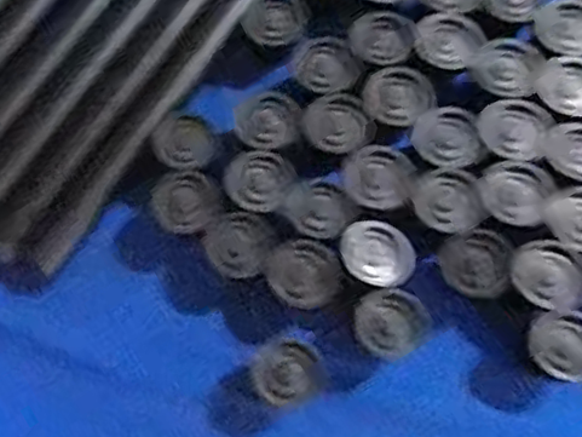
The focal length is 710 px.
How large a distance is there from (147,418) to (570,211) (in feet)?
0.827

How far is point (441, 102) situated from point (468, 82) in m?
0.020

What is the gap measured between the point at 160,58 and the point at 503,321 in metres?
0.241

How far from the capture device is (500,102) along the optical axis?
1.339 ft

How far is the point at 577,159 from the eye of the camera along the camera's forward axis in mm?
400

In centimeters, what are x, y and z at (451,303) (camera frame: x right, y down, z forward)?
(8.1, 4.3, 37.5)

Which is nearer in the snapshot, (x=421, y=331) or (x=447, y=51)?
(x=421, y=331)

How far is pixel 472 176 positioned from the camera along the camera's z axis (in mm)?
397

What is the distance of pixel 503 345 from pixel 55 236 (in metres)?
0.247

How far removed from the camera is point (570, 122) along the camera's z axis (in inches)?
15.98

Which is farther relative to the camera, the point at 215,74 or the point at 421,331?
the point at 215,74

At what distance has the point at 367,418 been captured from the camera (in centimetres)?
38.3

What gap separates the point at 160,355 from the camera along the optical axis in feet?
1.297

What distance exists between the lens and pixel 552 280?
37.8 centimetres

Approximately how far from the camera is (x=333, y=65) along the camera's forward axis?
41.2cm

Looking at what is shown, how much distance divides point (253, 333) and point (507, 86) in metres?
0.195

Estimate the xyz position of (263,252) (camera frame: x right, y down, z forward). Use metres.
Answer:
(-0.015, 0.018, 0.380)

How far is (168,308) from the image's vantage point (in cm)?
40.0

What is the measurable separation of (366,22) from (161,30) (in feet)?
0.398

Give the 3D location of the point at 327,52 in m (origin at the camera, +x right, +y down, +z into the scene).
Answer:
(0.020, -0.095, 0.414)
